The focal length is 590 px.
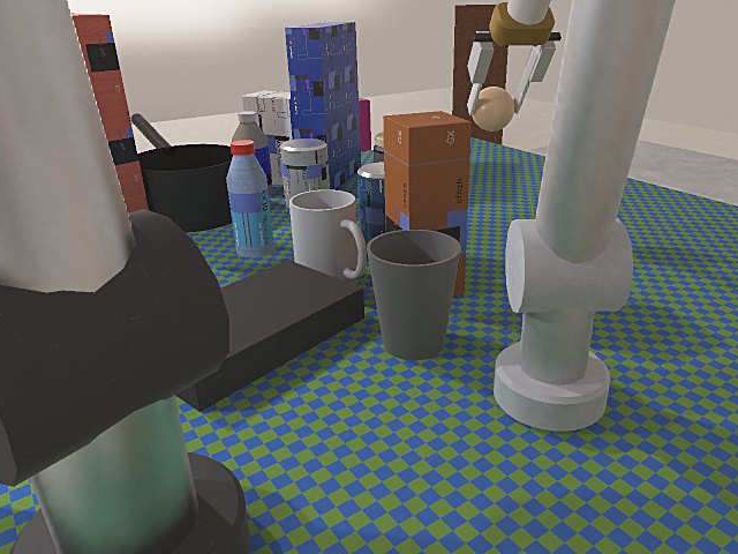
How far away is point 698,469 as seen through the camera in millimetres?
432

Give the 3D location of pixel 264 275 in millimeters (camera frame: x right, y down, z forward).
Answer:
(-117, -2, 679)

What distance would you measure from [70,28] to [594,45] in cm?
26.8

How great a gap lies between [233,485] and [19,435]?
169mm

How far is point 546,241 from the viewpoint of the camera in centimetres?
42.8

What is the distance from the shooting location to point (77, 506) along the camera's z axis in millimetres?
313

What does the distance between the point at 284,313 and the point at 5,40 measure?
385mm

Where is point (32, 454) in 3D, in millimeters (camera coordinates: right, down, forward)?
(-142, 75, 262)

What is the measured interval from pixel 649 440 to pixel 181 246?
0.39m

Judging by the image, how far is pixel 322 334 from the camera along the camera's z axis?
2.010 feet

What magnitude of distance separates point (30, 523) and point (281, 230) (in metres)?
0.58

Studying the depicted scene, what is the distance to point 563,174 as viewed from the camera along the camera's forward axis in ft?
1.28

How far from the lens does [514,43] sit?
2.123 feet

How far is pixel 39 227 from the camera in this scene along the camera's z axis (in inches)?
10.22

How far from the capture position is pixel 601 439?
467mm

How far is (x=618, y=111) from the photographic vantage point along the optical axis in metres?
0.35

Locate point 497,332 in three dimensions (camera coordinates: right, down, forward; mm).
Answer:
(136, 59, 620)

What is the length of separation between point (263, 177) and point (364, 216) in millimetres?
145
